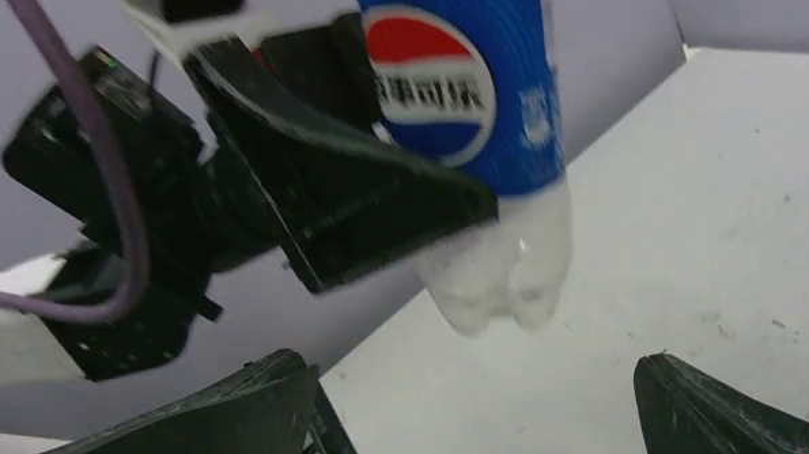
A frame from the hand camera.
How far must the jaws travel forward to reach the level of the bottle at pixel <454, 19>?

Looks like 8.4 cm.

